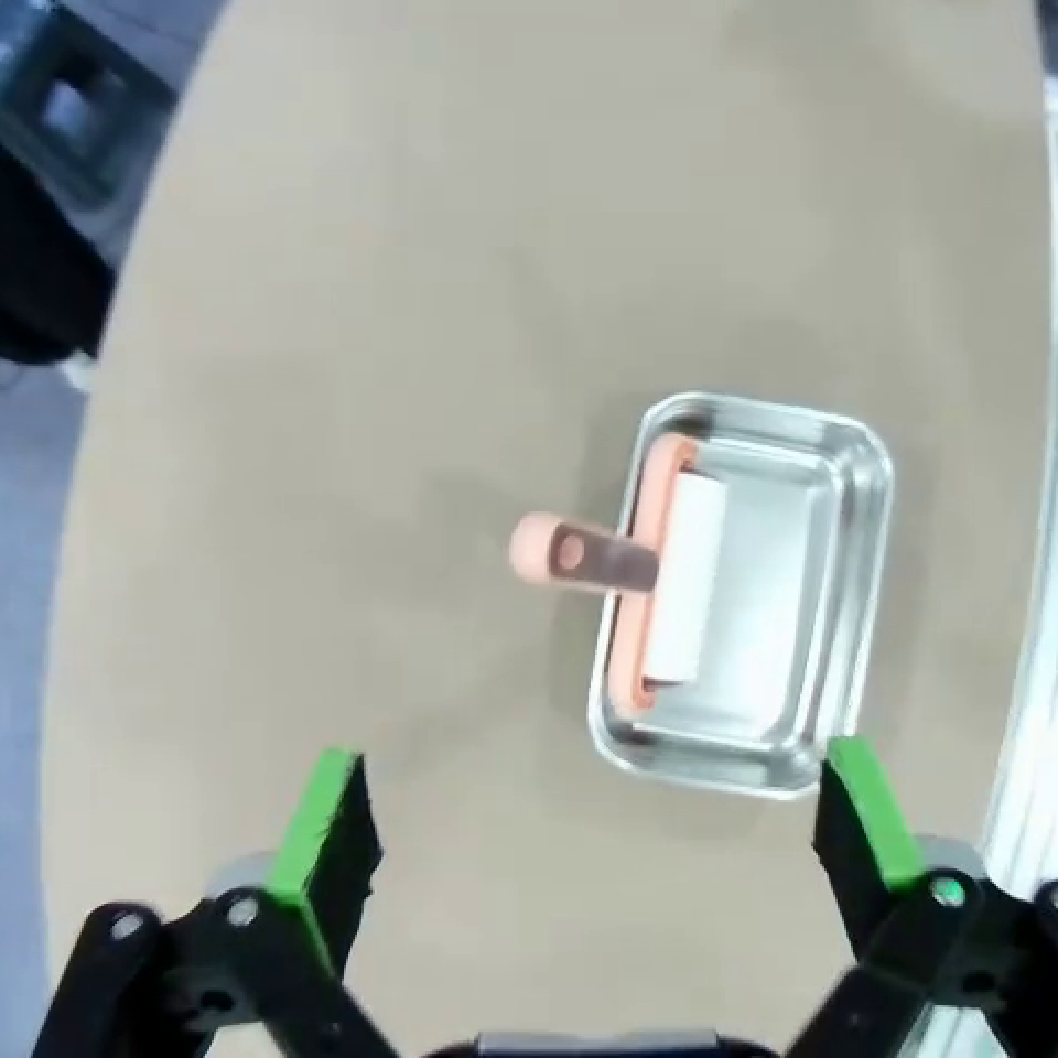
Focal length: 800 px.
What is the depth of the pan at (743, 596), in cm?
38.3
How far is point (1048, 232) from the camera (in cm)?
42.8
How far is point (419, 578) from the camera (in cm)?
43.1
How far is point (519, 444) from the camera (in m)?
0.433
